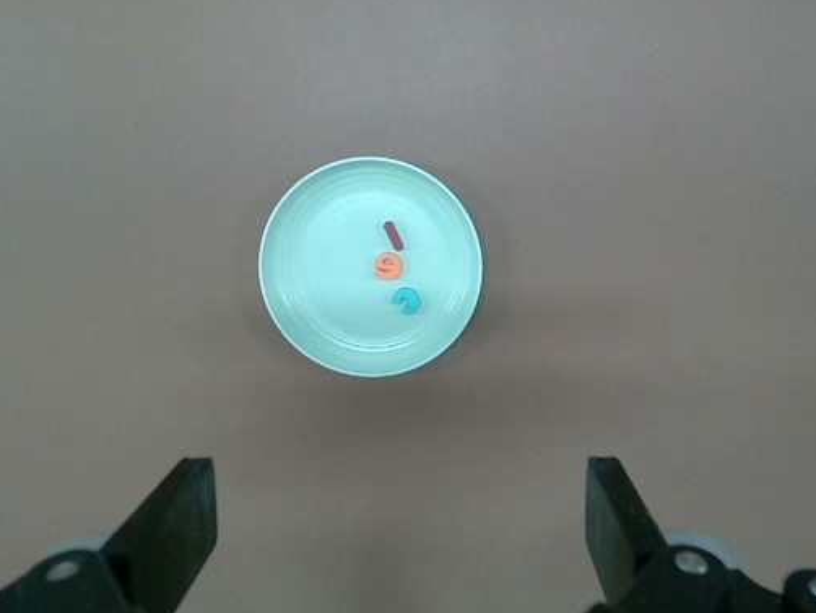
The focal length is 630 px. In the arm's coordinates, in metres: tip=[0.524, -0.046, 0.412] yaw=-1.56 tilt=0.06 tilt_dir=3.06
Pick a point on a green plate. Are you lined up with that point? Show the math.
Green plate: pixel (363, 322)
Spot straight below the gripper: (433, 237)
Offset right in the image: about -0.066 m
Offset up in the image: about -0.077 m
Image right, in the arm's axes = (cos(yaw), sin(yaw)) = (cos(-1.56), sin(-1.56)) = (0.011, -1.000)
Image up, in the arm's axes = (-sin(yaw), cos(yaw)) = (1.000, 0.011)
Move = offset right * image right + offset up * image up = -0.066 * (0.011, -1.000) + (-0.077) * (1.000, 0.011) = (-0.078, 0.065) m
Goal = tip + move = (0.524, -0.046) + (-0.078, 0.065) = (0.446, 0.019) m
Distance to move = sqrt((-0.078)^2 + 0.065^2) = 0.102 m
Lined up (within 0.02 m)? 0.102 >= 0.02, so no
